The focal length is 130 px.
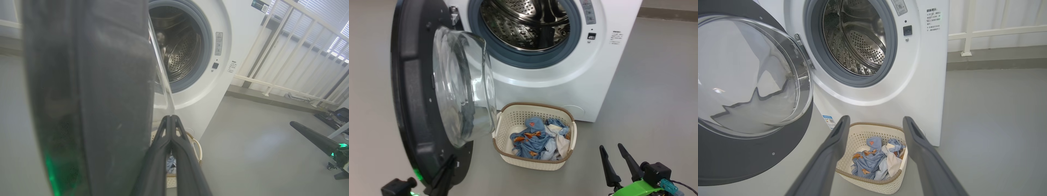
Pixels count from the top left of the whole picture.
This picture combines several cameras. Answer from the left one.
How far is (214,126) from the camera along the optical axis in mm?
964

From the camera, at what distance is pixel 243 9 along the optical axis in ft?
1.37

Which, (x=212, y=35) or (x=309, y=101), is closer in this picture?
(x=212, y=35)

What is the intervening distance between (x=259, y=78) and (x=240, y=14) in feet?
4.24

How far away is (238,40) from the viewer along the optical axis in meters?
0.47

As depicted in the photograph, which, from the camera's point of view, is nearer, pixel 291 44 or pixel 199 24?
pixel 199 24

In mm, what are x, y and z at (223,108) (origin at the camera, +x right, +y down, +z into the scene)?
(453, 127, 1232)

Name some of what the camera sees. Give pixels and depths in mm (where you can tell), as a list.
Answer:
- door [90,94]
- white railing [286,54]: 1322 mm

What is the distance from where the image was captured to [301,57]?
1.34m

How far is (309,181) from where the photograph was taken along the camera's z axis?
73.1cm

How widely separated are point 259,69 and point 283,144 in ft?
2.61

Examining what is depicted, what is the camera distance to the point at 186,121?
2.142 ft

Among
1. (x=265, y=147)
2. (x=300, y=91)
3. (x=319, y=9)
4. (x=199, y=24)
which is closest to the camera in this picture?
(x=199, y=24)

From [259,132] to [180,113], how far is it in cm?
79.4

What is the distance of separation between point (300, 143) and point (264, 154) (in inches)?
18.85

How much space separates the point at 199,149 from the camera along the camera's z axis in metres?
0.55

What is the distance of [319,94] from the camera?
5.241 feet

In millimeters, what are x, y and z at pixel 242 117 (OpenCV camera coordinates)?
(594, 204, 1171)
